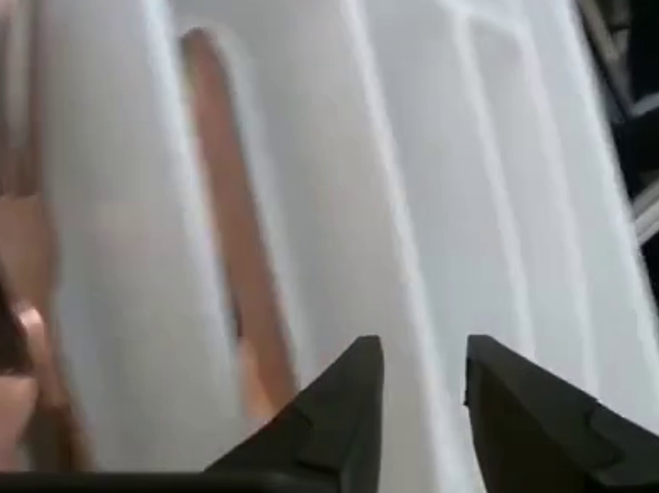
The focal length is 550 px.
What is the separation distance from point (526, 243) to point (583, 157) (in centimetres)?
6.6

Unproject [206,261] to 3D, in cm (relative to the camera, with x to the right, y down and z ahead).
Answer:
(-2.1, 0.3, 9.4)

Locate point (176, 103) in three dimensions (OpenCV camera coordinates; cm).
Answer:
(-2.6, -2.5, 9.7)

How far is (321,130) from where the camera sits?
0.14 metres

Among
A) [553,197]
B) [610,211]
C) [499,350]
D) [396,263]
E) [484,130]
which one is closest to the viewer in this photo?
[499,350]

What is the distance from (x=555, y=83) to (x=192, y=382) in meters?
0.23

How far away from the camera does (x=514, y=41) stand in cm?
22.0

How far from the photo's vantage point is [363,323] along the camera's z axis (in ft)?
0.43

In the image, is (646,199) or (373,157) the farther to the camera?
(646,199)

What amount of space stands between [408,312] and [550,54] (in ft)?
0.62

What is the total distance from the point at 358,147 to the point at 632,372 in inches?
7.79

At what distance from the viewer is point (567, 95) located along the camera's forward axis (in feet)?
0.83

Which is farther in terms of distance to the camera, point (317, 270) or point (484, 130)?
point (484, 130)

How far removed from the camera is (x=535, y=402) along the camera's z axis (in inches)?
2.80

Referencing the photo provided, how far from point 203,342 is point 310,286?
49 mm

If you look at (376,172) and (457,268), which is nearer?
(376,172)

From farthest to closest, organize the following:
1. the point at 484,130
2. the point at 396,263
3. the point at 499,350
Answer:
the point at 484,130
the point at 396,263
the point at 499,350

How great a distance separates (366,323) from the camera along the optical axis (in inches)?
5.16

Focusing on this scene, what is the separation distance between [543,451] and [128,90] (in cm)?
8.5

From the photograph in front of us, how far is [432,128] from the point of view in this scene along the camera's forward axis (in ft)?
0.59

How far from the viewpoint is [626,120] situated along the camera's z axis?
41.4 cm

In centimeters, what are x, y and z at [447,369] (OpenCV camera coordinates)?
(4.0, 4.2, 18.1)

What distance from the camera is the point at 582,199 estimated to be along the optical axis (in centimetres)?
25.2
